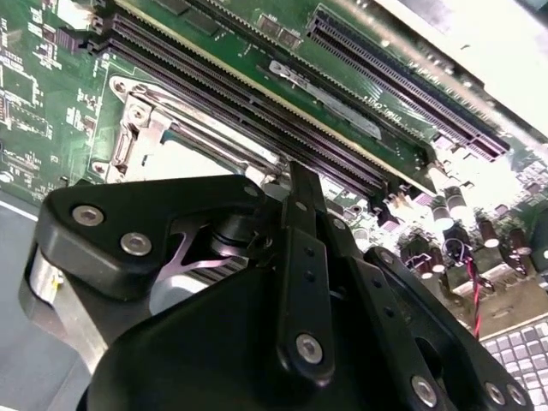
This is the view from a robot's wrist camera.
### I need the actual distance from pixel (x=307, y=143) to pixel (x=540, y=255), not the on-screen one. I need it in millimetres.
124 mm

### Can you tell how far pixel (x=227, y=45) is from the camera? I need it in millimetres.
110 mm

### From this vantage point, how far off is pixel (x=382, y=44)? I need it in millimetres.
121 mm

